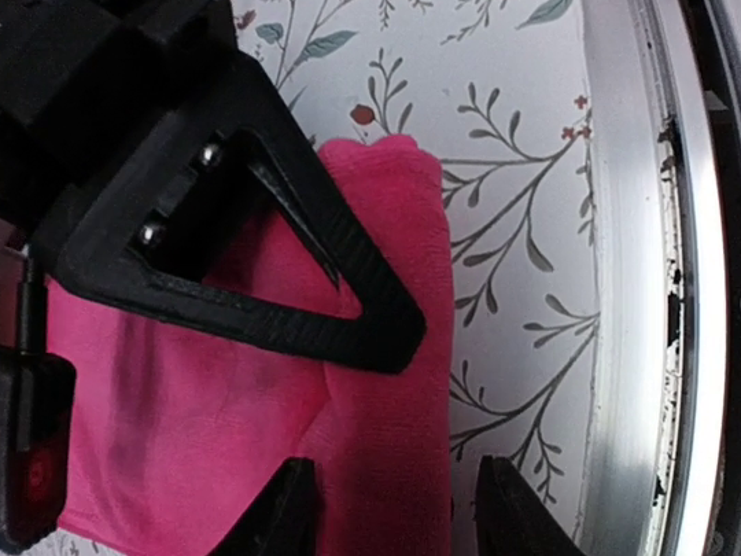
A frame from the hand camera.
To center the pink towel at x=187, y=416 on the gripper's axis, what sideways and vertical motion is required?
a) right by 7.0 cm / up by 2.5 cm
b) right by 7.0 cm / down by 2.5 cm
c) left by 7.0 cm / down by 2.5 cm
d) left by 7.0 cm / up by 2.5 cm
c) left by 7.0 cm / down by 2.5 cm

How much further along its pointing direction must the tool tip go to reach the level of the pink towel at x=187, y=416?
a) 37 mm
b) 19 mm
a) 37 mm

